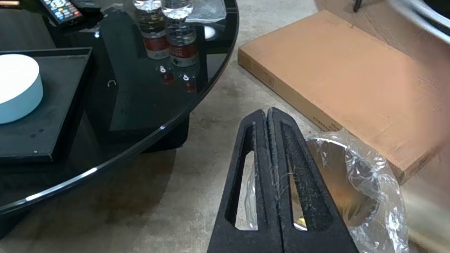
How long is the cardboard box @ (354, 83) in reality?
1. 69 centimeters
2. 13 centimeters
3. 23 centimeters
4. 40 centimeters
1.
